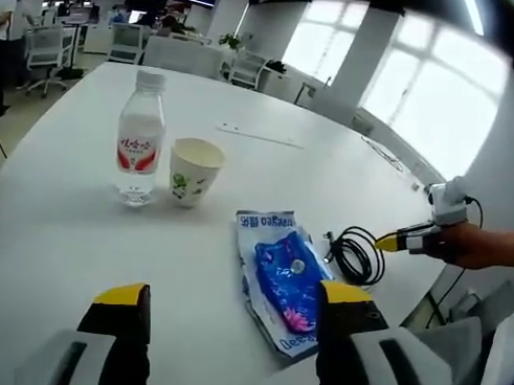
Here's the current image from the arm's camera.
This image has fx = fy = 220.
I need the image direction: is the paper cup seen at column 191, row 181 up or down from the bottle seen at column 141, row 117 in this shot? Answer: down
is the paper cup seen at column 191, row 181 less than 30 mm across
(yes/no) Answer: no
